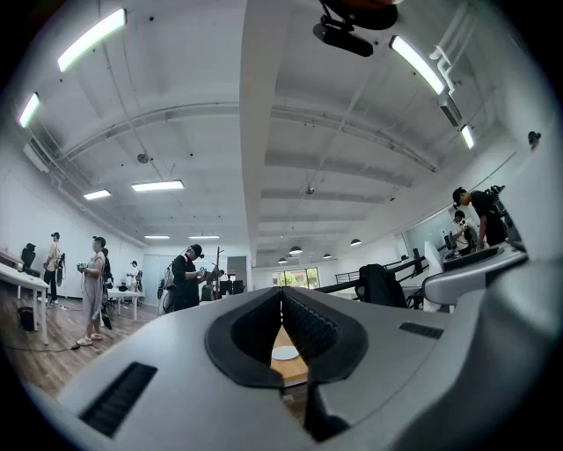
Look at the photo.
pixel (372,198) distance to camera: 5.1 m.
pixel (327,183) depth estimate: 4.0 m.
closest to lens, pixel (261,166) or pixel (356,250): Pixel (261,166).
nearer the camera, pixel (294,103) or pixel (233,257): Pixel (294,103).
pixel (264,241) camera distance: 6.8 m.
